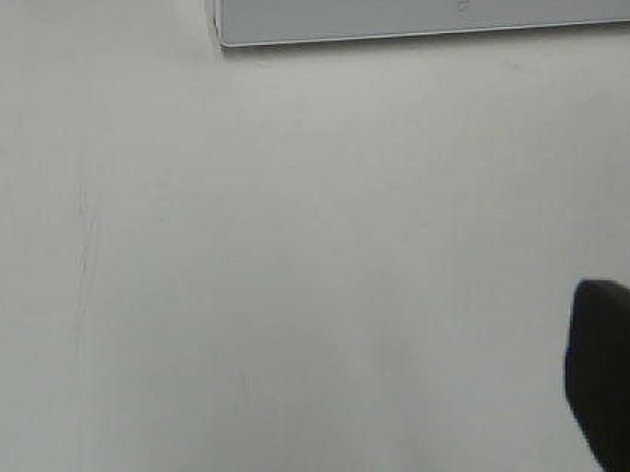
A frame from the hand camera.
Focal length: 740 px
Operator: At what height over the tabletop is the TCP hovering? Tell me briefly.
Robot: To bring its tips level with the tabletop, the hand must descend 25.2 cm.
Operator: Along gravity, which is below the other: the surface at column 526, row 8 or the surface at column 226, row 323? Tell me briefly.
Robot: The one that's lower is the surface at column 226, row 323.
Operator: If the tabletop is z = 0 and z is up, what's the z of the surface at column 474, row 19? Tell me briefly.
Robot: The surface at column 474, row 19 is 1.9 cm above the tabletop.
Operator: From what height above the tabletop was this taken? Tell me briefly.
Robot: The camera is 36.4 cm above the tabletop.
